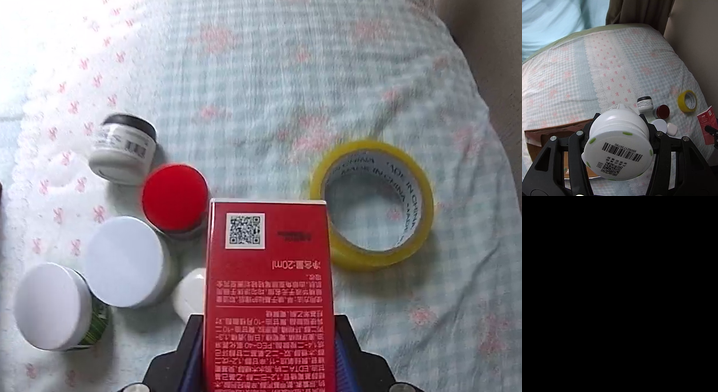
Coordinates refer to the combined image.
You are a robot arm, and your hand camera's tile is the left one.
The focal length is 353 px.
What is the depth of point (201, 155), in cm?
30.4
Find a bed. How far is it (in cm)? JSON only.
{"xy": [266, 18], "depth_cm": 33.9}
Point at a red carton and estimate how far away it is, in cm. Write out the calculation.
Pixel: (269, 349)
Endpoints: (203, 354), (335, 354)
Apparent size = 335 - 203 = 132 px
Actual size ≈ 3.8 cm
Depth = focal length · actual size / apparent size = 353 · 3.8 / 132 = 10.2 cm
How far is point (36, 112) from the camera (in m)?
0.33
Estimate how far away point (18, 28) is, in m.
0.37
